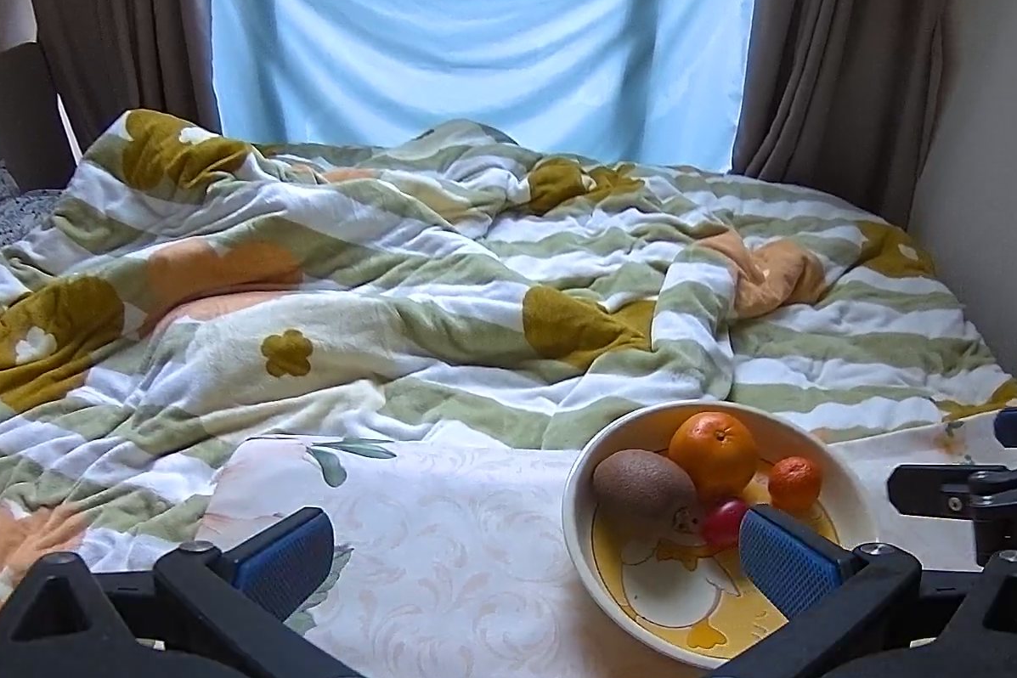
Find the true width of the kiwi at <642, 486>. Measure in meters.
That'd be about 0.058 meters.
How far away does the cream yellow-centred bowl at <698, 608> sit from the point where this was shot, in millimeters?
Looks like 328 millimeters.
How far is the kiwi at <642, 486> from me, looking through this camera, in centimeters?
I'd estimate 34.7 centimeters.
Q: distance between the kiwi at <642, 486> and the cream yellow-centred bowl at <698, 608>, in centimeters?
Around 7.7 centimeters.
